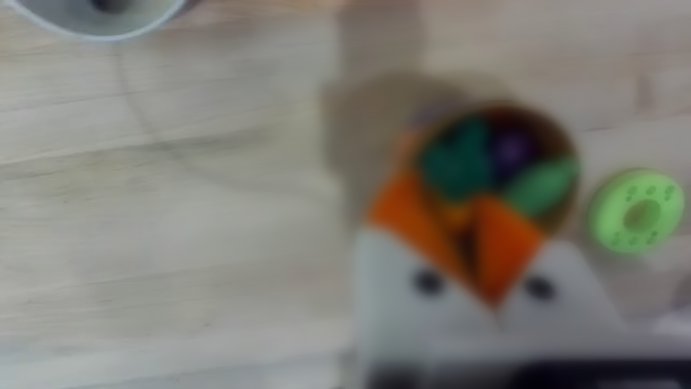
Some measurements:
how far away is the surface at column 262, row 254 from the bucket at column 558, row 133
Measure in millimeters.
288
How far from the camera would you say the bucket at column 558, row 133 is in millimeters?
295
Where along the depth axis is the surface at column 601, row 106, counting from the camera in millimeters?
377
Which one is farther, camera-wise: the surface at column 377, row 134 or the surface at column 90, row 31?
surface at column 377, row 134
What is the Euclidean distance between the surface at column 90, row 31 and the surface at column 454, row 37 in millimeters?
296
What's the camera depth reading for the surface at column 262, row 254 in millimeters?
405
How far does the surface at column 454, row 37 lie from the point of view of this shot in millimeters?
355
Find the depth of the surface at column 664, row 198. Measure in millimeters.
386
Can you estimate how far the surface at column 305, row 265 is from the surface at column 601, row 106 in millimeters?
331
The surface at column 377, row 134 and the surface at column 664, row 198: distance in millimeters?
290
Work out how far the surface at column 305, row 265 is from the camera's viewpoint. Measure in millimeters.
411
